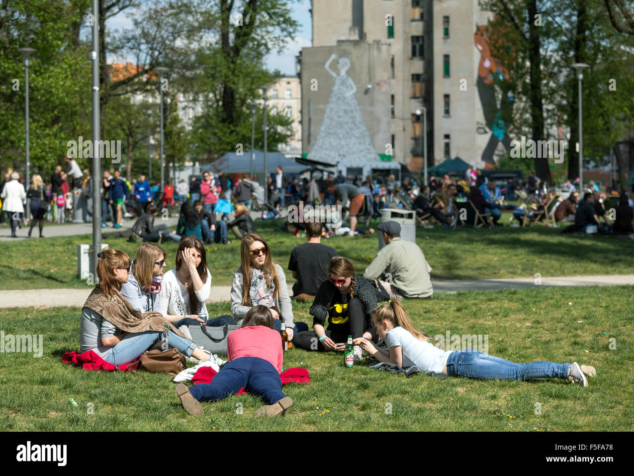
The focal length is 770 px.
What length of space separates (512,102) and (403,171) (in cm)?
1718

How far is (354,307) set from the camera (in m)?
8.32

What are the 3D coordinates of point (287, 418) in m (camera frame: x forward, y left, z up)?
(5.84, 0.22, -1.36)

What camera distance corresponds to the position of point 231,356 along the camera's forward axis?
6885mm

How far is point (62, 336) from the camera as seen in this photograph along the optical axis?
9046 millimetres

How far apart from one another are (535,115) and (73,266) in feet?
97.7

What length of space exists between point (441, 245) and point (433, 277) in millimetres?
3771

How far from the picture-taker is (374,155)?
59.7 m

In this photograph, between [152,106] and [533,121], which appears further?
[152,106]

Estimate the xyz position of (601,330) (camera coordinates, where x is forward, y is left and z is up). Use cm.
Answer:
(945, -347, -112)

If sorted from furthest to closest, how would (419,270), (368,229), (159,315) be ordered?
(368,229) → (419,270) → (159,315)

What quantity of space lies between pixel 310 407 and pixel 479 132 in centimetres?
6904

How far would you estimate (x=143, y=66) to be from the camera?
38538mm

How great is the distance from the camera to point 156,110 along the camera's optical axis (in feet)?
221

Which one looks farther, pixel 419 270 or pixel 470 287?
pixel 470 287

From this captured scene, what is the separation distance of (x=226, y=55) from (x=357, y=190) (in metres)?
28.0

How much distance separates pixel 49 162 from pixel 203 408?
28987 millimetres

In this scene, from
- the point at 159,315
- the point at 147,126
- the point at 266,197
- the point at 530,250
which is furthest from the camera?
the point at 147,126

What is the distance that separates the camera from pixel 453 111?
71.2 m

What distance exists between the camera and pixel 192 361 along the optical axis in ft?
24.9

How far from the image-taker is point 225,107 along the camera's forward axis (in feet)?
163

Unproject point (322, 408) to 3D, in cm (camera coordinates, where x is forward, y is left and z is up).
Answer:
(623, -4, -137)

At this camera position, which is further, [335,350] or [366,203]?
[366,203]
